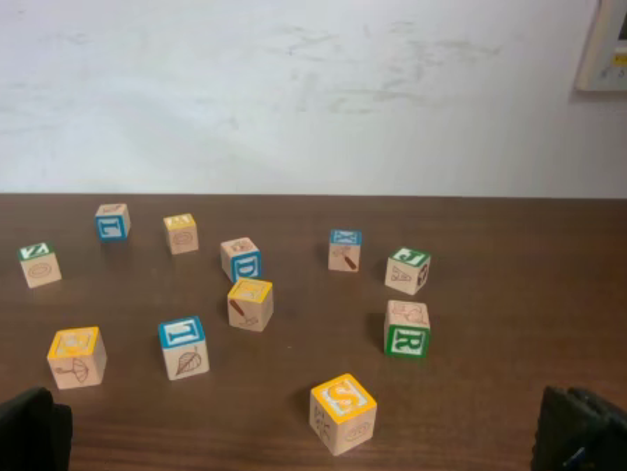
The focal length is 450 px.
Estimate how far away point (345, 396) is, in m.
0.273
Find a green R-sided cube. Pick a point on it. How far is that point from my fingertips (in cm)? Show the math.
Where the fingertips would meet: at (278, 416), depth ≈ 9.5 cm
Green R-sided cube: at (405, 334), depth ≈ 33.6 cm
Ahead = object depth − fingertip depth = 33.6 − 9.5 = 24.1 cm
Right of the fingertips ≈ 9.4 cm
Down from the fingertips ≈ 2.8 cm
Straight-line distance = √(ahead² + right² + down²) = √(24.1² + 9.4² + 2.8²) = 26.0 cm
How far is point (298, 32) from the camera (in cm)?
51.9
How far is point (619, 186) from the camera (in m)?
0.594
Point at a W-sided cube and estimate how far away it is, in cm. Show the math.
Position in the image: (182, 337)
Edge pixels: (178, 321), (190, 375)
Size in the image = √((190 − 178)² + (375 − 321)²) = 55 px
Physical size ≈ 4.1 cm
Distance = focal length × physical size ÷ size in the image = 450 × 4.1 ÷ 55 = 33.5 cm
